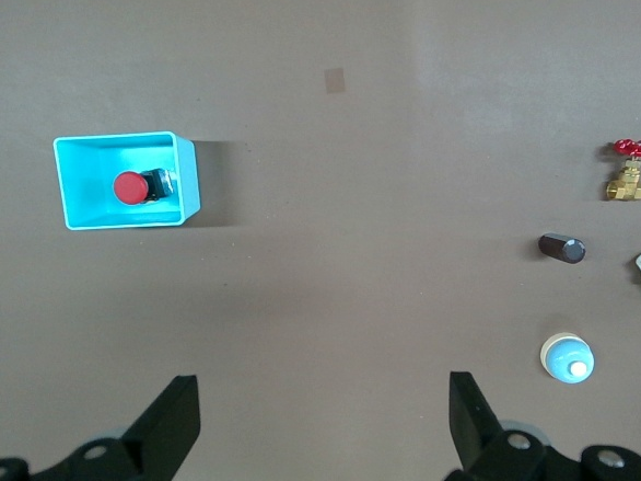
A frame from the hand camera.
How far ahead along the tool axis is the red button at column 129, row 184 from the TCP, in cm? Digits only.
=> 32.5
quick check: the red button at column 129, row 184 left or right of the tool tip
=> left
